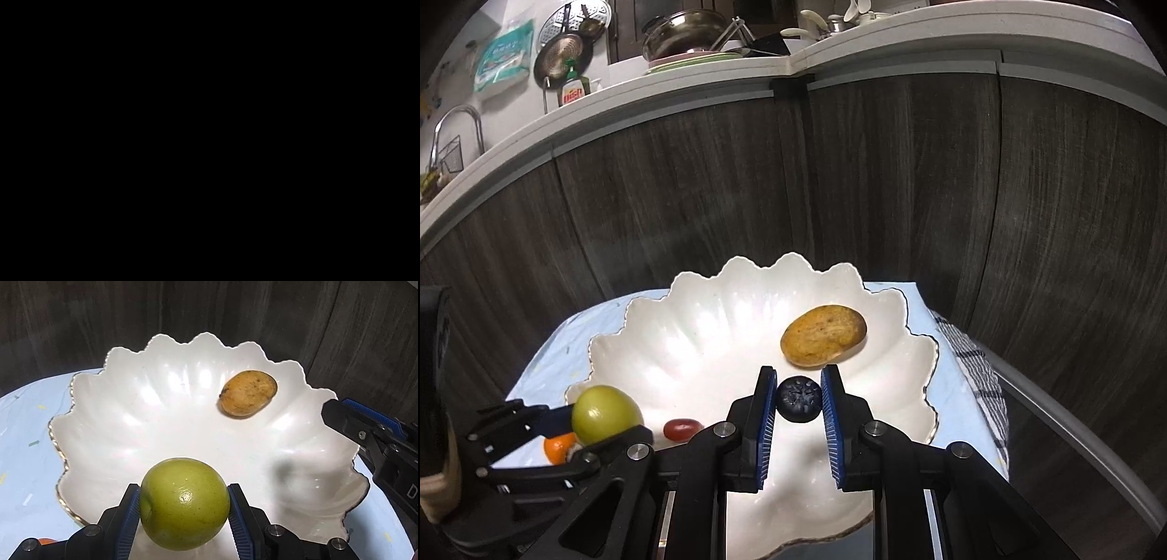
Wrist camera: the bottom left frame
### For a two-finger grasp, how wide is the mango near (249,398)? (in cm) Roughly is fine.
5 cm

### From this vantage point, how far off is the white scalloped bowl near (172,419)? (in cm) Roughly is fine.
25 cm

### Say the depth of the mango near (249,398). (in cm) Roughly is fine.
24 cm

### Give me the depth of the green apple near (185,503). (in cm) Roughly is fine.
9 cm

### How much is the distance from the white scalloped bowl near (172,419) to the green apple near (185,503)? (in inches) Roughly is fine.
7 in

